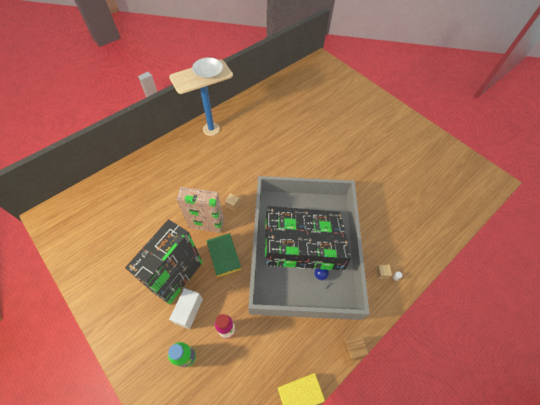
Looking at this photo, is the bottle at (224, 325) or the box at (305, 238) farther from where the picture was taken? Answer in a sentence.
The box is the farther one.
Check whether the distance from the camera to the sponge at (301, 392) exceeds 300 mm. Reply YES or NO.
YES
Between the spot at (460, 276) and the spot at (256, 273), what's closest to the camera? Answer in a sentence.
The spot at (256, 273) is in front.
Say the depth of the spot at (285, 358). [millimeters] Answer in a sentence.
I'd say 804 mm.
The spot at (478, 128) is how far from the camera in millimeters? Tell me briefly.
Approximately 2370 mm.
